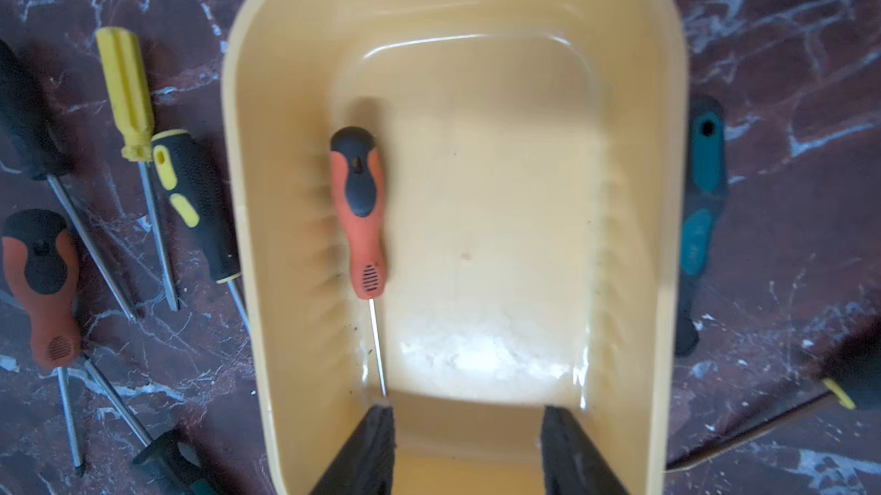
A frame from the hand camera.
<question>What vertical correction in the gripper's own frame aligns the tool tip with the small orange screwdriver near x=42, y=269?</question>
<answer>4.4cm down</answer>
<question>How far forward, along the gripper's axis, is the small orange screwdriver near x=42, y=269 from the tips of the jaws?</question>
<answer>approximately 12.4cm</answer>
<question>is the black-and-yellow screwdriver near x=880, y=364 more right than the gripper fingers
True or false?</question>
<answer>true</answer>
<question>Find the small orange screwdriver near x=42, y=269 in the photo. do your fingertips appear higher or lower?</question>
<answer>lower</answer>
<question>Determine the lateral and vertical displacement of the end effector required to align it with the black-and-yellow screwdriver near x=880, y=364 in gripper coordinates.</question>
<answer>18.6cm right, then 4.4cm down</answer>
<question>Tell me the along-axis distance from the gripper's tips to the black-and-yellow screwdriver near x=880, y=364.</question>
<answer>approximately 5.9cm</answer>
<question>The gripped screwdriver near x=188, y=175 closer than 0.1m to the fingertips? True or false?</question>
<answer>false</answer>
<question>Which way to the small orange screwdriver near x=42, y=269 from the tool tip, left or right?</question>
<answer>left</answer>
